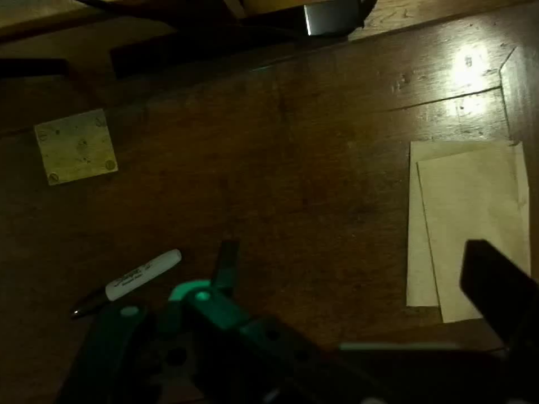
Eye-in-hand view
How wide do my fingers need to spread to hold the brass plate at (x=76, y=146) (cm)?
7.7 cm
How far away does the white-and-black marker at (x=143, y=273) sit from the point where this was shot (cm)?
42.4 cm
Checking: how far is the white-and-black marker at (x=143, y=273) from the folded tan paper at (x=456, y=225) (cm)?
31.6 cm
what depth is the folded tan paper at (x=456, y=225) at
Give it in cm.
39.9 cm
